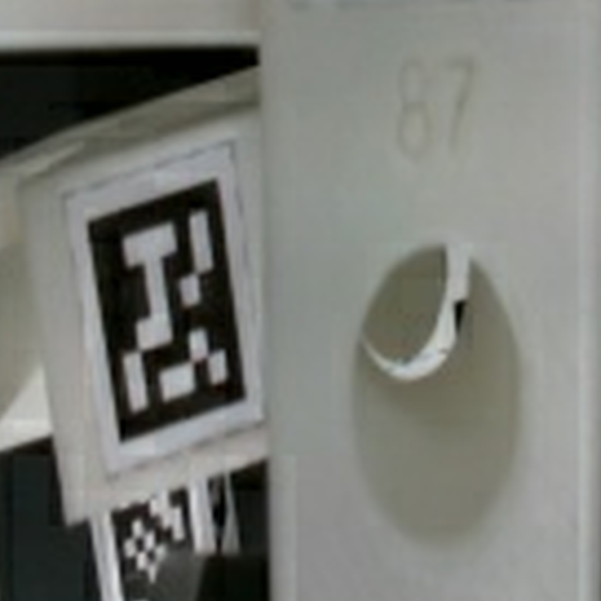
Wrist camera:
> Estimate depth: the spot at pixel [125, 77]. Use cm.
Around 20.8 centimeters
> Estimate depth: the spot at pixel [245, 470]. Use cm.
Around 22.1 centimeters
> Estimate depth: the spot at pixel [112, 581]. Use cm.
Around 20.4 centimeters
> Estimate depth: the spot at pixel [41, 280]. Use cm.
Around 12.7 centimeters
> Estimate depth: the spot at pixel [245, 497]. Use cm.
Around 22.1 centimeters
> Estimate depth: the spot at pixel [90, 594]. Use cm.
Around 22.9 centimeters
